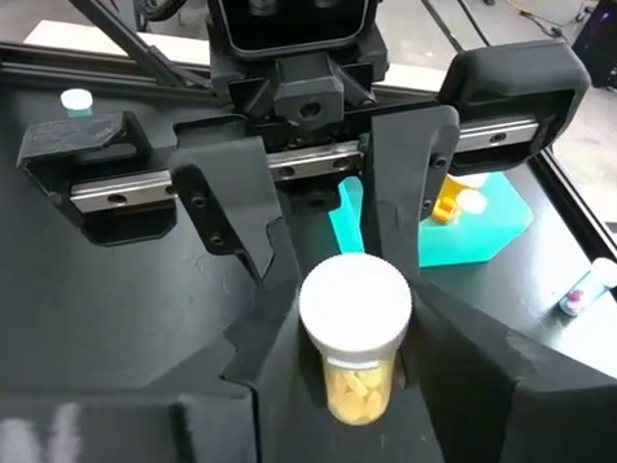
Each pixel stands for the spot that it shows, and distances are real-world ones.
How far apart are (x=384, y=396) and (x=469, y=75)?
10.7 cm

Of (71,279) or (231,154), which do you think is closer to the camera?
(231,154)

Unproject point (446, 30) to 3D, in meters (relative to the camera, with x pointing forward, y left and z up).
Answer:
(2.867, -0.953, 1.385)

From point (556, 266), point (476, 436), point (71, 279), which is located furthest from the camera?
point (556, 266)

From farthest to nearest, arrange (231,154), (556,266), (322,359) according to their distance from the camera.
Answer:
1. (556,266)
2. (231,154)
3. (322,359)

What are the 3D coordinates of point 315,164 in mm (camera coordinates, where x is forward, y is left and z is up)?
(157, -3, 25)

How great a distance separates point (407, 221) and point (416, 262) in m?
0.013

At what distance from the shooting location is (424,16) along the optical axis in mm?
3212

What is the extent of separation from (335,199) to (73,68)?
0.516 metres

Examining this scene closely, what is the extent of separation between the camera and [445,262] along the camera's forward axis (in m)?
0.425

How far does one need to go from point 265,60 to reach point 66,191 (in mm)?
82

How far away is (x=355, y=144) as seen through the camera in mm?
158

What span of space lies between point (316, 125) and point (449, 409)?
10.1cm

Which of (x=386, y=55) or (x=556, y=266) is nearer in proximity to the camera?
(x=386, y=55)

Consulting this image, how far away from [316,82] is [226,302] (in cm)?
25.9

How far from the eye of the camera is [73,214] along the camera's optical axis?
6.16 inches

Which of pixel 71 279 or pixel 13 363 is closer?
pixel 13 363

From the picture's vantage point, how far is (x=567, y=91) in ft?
0.465

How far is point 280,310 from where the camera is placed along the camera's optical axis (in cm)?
8.6

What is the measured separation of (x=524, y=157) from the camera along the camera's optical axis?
0.573 feet

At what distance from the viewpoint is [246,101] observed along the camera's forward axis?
14.7 centimetres

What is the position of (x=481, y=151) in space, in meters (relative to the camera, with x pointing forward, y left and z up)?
(0.175, -0.073, 0.034)

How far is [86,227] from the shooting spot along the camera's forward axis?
0.538ft
